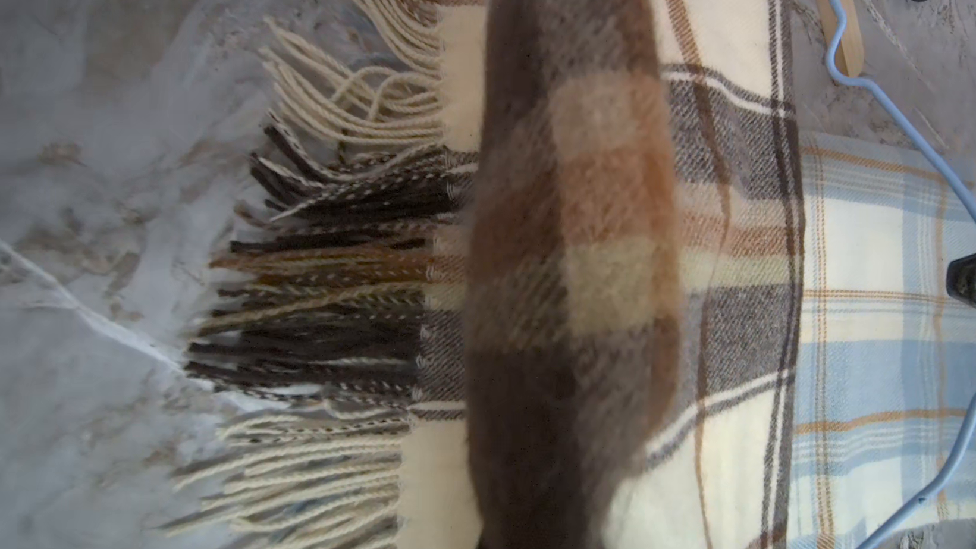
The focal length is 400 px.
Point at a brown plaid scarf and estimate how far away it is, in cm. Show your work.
Location: (337, 333)
Opposite edges: (263, 230), (800, 261)
Apparent size = sqrt((800 - 263)^2 + (261 - 230)^2) = 538 px
Actual size ≈ 24.6 cm
Distance = focal length * actual size / apparent size = 400 * 24.6 / 538 = 18.3 cm
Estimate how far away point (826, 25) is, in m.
0.34
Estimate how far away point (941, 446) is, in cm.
36.2
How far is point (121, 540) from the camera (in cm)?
16.4
